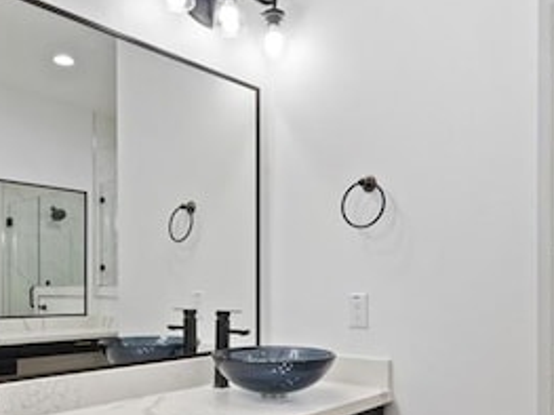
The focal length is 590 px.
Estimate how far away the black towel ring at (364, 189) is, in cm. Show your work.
Endpoints: (363, 176), (363, 230)
Actual size ≈ 19.3 cm
Size in pixels = 230 - 176 = 54 px
Distance from the camera = focal length · actual size / size in pixels = 590 · 19.3 / 54 = 210.9 cm
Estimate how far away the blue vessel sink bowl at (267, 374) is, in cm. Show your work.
Endpoints: (214, 360), (335, 360)
Actual size ≈ 38.5 cm
Size in pixels = 335 - 214 = 121 px
Distance from the camera = focal length · actual size / size in pixels = 590 · 38.5 / 121 = 187.7 cm
